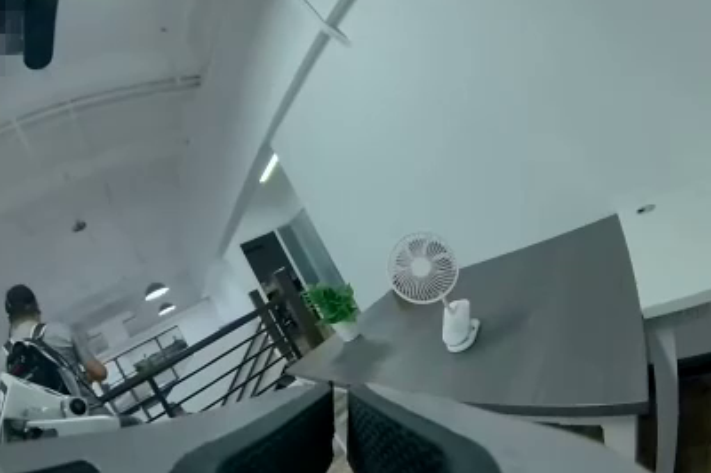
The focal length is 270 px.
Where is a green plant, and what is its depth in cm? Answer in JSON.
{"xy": [335, 303], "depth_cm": 108.6}
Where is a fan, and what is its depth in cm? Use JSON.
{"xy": [422, 262], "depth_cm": 52.5}
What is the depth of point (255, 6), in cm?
142.0
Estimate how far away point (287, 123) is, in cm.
175.0
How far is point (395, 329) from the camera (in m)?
0.950
